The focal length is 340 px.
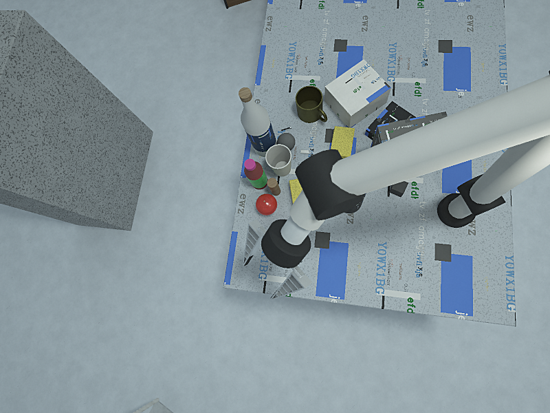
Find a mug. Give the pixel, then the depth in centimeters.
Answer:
(308, 102), 111.0 centimeters

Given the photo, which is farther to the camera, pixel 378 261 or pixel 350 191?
pixel 378 261

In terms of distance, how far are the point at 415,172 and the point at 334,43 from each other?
35.86 inches

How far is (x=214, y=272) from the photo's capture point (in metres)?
1.786

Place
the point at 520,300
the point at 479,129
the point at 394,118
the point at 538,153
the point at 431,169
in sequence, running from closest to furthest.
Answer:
the point at 479,129 < the point at 431,169 < the point at 538,153 < the point at 394,118 < the point at 520,300

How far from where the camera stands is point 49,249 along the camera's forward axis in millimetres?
1953

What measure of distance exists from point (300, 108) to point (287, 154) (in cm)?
14.6

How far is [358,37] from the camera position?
3.766 feet

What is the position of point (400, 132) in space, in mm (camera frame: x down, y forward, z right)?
(-178, 825, 302)

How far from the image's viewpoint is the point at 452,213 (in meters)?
0.920

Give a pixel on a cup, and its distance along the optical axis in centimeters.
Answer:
(279, 160), 106.2 centimeters

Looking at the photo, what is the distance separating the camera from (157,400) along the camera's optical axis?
5.424 feet

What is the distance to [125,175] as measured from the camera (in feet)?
5.942

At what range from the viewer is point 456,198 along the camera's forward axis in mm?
885

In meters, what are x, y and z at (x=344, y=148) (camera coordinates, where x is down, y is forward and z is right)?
(-0.175, 1.029, 0.208)

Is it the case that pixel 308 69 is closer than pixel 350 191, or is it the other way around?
pixel 350 191

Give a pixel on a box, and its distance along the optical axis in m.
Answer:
(357, 93), 1.005 m

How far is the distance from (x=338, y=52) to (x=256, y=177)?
54.0 centimetres

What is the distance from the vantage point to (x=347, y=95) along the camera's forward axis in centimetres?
100.8

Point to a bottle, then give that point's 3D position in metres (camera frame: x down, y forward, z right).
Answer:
(255, 174), at (-0.089, 0.951, -0.054)

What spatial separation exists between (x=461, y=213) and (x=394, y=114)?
1.136ft
